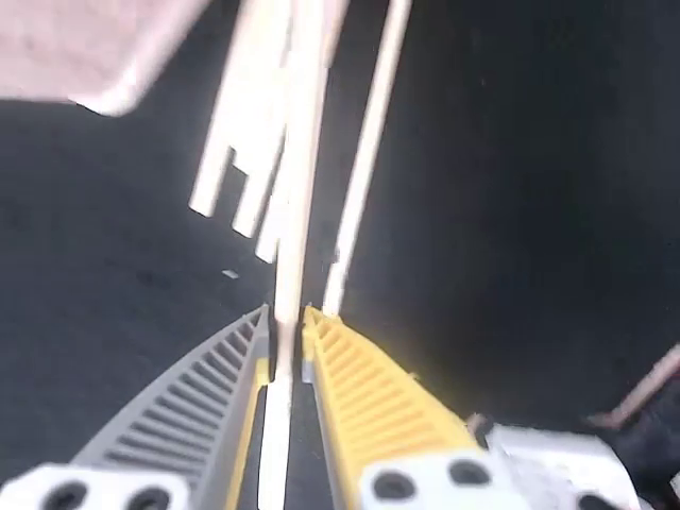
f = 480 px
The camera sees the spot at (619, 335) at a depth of 22 cm.
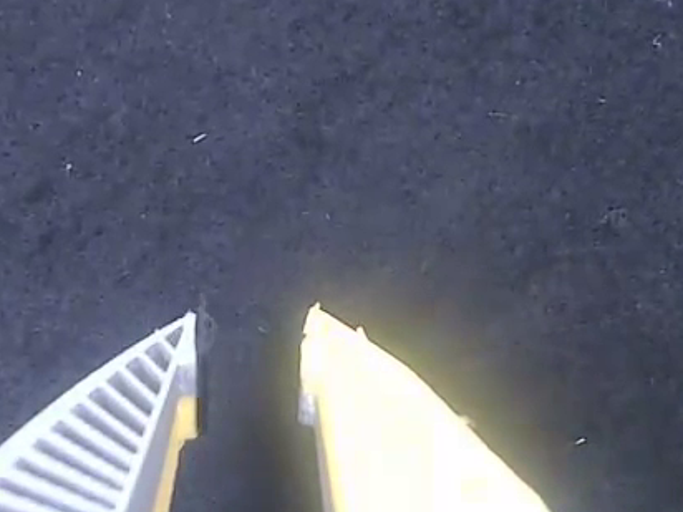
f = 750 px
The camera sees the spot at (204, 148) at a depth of 15 cm.
